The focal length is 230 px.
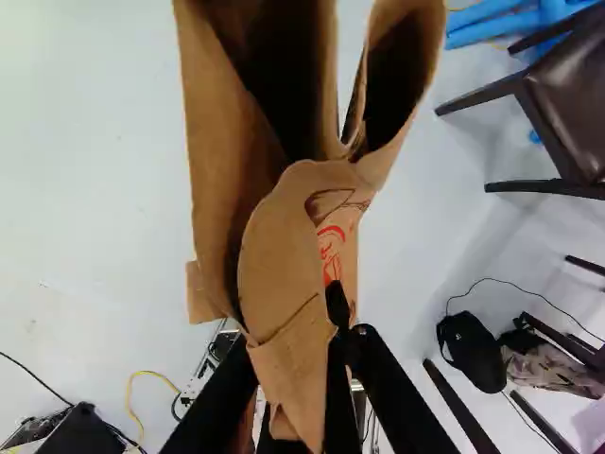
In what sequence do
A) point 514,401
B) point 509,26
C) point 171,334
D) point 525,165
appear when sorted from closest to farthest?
point 509,26
point 525,165
point 171,334
point 514,401

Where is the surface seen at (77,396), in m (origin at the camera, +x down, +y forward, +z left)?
(0.914, 1.235, 1.333)

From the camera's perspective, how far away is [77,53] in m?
0.805

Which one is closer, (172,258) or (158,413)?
(172,258)

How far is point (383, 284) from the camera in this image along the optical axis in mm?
1123

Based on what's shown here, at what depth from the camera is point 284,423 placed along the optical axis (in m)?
0.084

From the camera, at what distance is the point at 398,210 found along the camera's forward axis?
103.8 centimetres

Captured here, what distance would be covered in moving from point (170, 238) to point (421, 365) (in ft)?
4.837

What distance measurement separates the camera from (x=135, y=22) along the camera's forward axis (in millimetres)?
790

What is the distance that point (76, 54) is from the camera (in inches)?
31.68

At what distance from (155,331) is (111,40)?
126.3 cm

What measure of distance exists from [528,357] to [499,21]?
149.6 centimetres

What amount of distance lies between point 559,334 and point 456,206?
2.602 ft

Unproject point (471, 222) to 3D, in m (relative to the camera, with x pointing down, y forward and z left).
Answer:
(-0.067, 1.064, -0.761)

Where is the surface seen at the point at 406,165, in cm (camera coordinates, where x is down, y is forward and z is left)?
(-31.5, 99.0, -41.9)

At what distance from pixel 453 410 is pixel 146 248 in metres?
1.542

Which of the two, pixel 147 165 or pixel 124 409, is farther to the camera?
pixel 124 409

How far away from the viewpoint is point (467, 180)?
3.327 feet

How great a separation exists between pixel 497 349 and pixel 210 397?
1.347 m

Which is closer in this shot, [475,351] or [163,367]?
[475,351]

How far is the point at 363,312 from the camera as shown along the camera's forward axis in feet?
3.781

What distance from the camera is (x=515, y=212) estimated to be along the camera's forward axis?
1.064 m

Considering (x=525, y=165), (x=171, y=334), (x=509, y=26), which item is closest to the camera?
(x=509, y=26)
